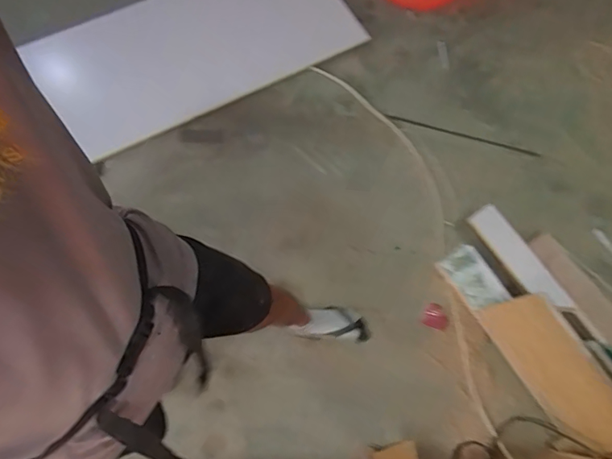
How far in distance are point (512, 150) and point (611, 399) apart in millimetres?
1089

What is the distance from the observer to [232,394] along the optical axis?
1.49 metres

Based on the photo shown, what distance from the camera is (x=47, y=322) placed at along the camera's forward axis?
32.9 cm

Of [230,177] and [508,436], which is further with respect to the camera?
[230,177]

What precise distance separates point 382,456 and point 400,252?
677mm

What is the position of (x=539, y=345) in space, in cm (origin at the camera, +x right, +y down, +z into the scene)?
(65.1, 32.5, 127.5)

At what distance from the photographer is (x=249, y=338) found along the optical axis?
1.55 m

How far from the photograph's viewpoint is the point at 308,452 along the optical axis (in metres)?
1.43

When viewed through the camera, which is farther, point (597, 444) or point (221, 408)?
point (221, 408)

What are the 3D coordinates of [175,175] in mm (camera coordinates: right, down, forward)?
(-490, -205, 1721)

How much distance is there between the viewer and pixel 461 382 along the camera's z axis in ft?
4.91

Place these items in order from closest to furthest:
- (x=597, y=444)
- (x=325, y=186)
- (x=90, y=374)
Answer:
1. (x=90, y=374)
2. (x=597, y=444)
3. (x=325, y=186)

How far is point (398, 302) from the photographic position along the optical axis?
5.305 ft

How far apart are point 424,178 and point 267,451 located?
3.644 feet

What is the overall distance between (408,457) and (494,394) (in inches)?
13.81

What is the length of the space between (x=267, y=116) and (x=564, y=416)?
4.938ft

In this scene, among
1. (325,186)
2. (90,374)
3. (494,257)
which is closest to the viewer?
(90,374)

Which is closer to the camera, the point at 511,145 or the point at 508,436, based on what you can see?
the point at 508,436

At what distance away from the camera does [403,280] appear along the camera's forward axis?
1.64 metres

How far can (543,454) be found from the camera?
1.42 m

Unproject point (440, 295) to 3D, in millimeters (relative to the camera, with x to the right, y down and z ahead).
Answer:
(470, 233, 1601)

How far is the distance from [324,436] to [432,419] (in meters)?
0.35

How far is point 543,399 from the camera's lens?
143.9 centimetres
